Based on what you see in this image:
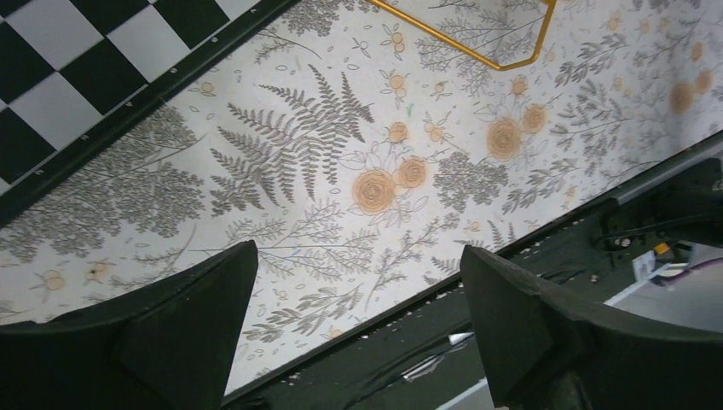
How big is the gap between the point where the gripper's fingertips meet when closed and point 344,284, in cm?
19.6

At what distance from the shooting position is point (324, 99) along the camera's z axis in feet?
1.002

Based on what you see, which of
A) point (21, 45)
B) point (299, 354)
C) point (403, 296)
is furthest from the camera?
point (403, 296)

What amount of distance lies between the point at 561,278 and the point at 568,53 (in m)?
0.246

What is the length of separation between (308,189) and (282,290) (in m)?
0.092

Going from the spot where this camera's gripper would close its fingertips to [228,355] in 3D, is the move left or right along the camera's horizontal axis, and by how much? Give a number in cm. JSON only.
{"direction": "left", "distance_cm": 4.3}

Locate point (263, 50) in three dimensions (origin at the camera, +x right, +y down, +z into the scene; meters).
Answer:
(-0.078, -0.123, 0.285)

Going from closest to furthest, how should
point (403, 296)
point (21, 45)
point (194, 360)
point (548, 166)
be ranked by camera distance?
point (194, 360) → point (21, 45) → point (403, 296) → point (548, 166)

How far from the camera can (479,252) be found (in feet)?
0.431

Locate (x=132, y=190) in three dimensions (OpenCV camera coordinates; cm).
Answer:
(-17.3, -1.4, 27.2)

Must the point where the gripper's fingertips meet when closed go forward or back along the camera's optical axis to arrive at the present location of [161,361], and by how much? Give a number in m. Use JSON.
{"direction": "back", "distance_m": 0.067}

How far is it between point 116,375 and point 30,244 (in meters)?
0.269

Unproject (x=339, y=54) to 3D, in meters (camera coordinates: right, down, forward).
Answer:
(-0.020, -0.128, 0.304)

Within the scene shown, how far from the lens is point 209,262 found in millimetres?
116

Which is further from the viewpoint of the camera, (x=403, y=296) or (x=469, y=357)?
(x=469, y=357)

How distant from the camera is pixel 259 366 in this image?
0.325 m

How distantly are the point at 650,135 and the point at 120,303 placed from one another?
0.540 m

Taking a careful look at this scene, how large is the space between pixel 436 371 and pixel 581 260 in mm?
214

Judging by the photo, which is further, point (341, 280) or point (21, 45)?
point (341, 280)

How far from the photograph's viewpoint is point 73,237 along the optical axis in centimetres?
26.5

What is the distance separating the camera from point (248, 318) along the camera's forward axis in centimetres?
31.5

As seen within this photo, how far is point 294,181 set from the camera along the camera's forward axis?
0.309 meters

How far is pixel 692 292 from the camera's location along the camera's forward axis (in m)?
0.499

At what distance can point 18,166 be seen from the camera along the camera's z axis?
231 millimetres

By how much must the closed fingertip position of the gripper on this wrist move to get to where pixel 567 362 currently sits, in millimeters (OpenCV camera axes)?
(44, 12, -76)

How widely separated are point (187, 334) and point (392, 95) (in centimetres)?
27.4

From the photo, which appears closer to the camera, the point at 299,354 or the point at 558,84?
the point at 299,354
